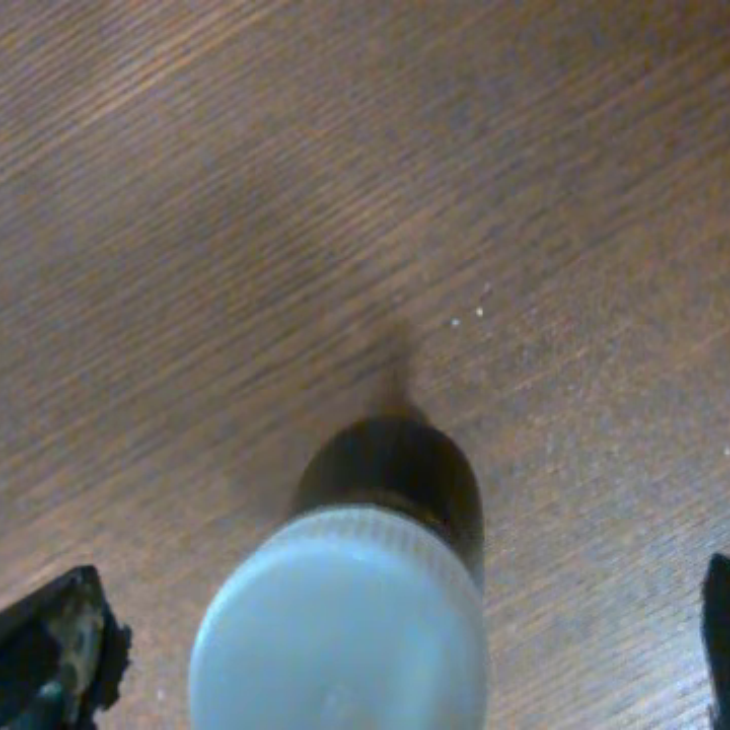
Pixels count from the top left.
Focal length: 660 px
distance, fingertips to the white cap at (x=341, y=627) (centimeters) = 3
